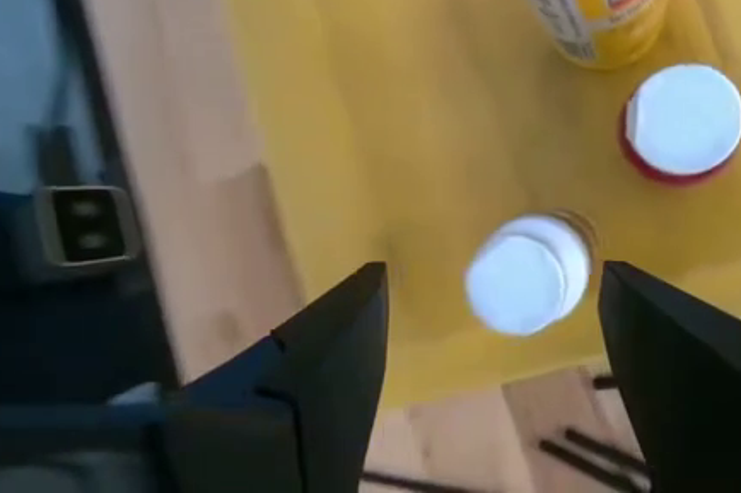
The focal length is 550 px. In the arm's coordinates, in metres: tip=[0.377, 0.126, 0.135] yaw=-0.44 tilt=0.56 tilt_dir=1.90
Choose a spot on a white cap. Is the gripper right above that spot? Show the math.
White cap: at (528, 273)
Spot straight below the gripper: (554, 261)
Offset right in the picture: about -0.006 m
Offset up in the picture: about -0.003 m
Picture right, in the arm's axes = (cos(yaw), sin(yaw)) = (cos(-0.44), sin(-0.44)) = (0.905, -0.426)
Picture up, in the arm's axes = (-sin(yaw), cos(yaw)) = (0.426, 0.905)
Move = offset right * picture right + offset up * picture up = -0.006 * (0.905, -0.426) + (-0.003) * (0.426, 0.905) = (-0.007, 0.000) m
Target = tip + move = (0.377, 0.126) + (-0.007, 0.000) = (0.370, 0.126) m
Length of the move = sqrt((-0.007)^2 + 0.000^2) = 0.007 m
Lined up (within 0.02 m)? 0.007 < 0.02, so yes
